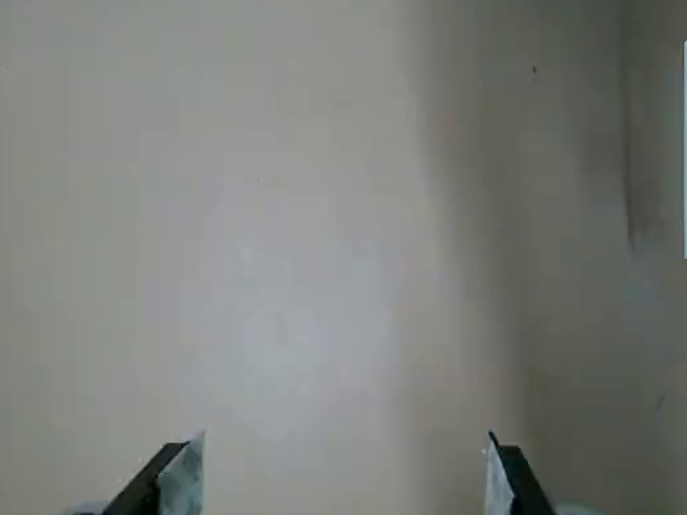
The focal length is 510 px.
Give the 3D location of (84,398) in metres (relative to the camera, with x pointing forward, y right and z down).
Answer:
(0.610, -0.306, 0.168)

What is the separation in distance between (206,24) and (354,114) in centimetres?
17.0

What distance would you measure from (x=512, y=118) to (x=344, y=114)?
17.2cm

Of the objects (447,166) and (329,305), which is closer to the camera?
(447,166)

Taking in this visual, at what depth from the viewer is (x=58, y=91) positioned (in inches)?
21.69

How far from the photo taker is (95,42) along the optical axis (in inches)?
21.25

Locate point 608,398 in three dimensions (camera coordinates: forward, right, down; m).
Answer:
(0.559, 0.306, 0.162)

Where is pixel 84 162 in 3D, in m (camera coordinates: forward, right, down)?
(0.561, -0.274, -0.100)

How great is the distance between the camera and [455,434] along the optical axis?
22.91 inches

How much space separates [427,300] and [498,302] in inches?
3.08

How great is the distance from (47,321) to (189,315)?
0.166 meters

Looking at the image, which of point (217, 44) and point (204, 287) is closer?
point (217, 44)

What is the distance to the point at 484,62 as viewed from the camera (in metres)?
0.512

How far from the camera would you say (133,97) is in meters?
0.546

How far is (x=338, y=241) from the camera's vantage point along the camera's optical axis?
554 mm

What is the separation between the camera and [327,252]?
1.829ft

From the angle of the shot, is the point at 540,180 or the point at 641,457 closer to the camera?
the point at 540,180

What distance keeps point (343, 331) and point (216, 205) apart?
195 mm

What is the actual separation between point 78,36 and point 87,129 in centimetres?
9.0

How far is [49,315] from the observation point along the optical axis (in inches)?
23.43

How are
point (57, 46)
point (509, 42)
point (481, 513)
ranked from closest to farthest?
point (509, 42)
point (57, 46)
point (481, 513)

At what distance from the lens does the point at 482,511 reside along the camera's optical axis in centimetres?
59.7

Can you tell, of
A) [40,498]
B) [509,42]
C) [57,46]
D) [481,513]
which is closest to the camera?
[509,42]
